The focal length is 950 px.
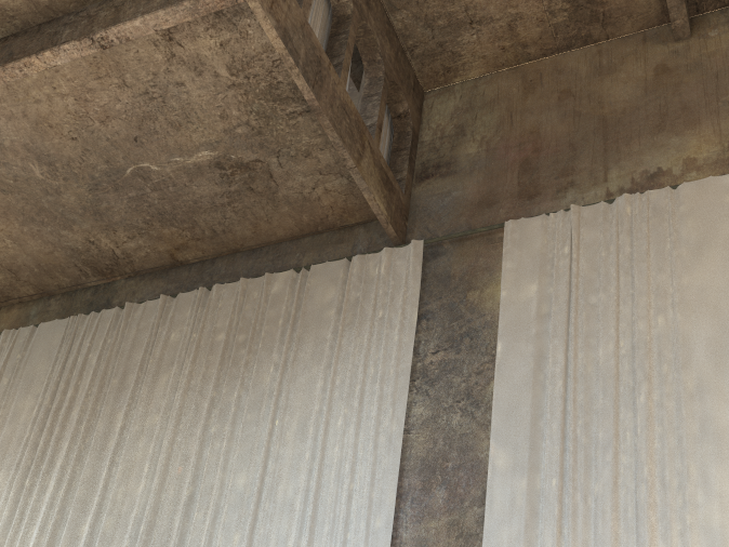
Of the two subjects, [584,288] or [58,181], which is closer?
[584,288]

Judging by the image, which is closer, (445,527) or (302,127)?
(445,527)

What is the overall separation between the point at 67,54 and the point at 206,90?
1.47 meters

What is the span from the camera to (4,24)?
1060cm

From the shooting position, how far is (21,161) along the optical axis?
12.1 meters

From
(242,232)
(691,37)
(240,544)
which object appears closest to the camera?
(240,544)

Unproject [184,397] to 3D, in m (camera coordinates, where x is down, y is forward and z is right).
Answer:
(1.45, 11.23, -2.12)

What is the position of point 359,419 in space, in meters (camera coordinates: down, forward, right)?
(1.52, 9.88, -0.06)

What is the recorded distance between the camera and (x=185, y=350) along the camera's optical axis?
11.8m

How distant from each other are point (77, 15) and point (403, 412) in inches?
202

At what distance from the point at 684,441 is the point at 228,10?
6.09 metres

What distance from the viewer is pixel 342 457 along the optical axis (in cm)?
963

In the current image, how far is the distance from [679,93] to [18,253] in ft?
28.8

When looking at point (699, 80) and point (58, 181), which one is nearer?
point (699, 80)

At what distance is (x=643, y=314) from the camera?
9158 millimetres

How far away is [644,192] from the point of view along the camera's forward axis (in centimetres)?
1021

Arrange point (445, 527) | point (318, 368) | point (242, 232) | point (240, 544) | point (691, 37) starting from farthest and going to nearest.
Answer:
point (242, 232) > point (691, 37) > point (318, 368) > point (240, 544) > point (445, 527)

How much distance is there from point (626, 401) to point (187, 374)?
17.4 ft

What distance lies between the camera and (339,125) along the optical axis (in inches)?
410

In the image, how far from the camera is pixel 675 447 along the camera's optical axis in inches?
320

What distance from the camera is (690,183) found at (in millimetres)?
10010

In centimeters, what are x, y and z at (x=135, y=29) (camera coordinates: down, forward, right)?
(-227, 973, -216)

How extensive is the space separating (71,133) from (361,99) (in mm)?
3384
